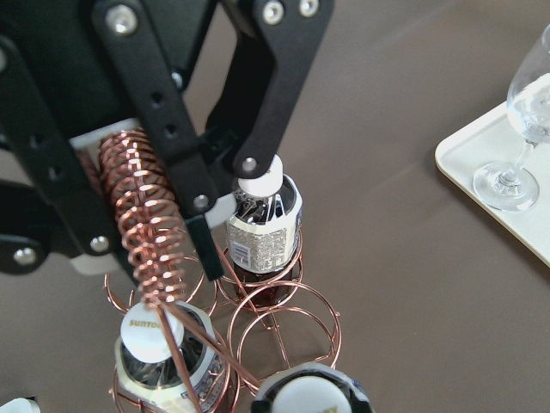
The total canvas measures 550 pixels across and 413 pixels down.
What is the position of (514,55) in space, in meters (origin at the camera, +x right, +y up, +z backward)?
(0.343, 0.215, -0.570)

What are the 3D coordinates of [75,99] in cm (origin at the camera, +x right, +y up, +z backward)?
(-4.6, 2.4, -9.1)

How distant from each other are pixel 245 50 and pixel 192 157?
35mm

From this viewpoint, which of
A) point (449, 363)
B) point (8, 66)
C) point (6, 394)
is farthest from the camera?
point (6, 394)

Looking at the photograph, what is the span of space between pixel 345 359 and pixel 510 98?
28.6cm

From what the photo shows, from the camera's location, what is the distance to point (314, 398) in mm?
148

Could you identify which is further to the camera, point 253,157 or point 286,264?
point 286,264

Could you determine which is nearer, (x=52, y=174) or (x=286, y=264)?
(x=52, y=174)

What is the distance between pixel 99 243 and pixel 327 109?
500mm

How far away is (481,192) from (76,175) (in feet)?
1.522

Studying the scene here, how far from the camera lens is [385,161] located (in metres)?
0.509

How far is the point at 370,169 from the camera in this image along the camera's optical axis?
50.5cm

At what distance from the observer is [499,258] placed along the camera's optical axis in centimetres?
42.0

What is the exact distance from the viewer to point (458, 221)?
45.0 cm

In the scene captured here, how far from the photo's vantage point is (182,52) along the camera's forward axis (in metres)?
0.095

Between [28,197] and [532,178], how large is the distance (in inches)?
19.92

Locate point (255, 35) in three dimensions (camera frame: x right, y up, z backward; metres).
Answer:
(-0.005, 0.043, -0.101)

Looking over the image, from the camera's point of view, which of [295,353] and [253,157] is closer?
[253,157]

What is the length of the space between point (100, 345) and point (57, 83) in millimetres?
423

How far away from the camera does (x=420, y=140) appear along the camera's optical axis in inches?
20.36

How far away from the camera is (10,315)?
0.478m

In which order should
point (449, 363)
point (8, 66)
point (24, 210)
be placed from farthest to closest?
point (449, 363)
point (24, 210)
point (8, 66)

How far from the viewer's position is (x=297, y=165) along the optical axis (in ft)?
1.731
